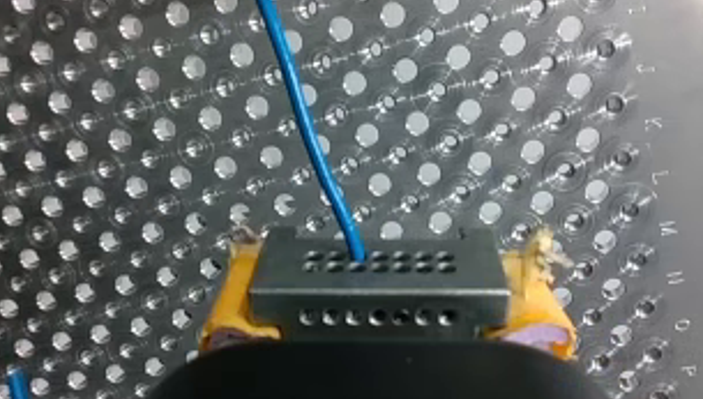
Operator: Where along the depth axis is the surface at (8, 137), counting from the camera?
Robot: 11.8 in.
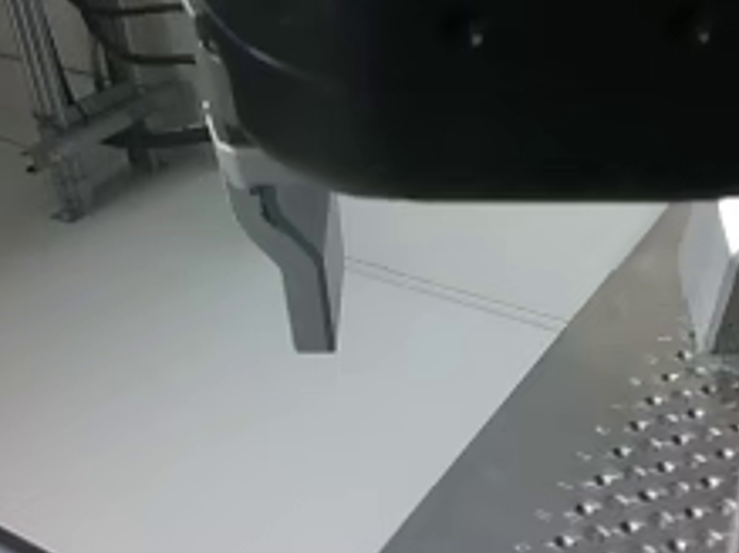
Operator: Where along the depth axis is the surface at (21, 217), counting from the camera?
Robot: 85.9 in.
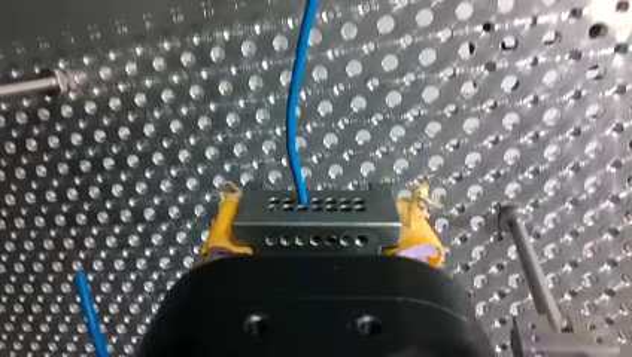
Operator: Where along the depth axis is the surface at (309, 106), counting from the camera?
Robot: 10.5 in.
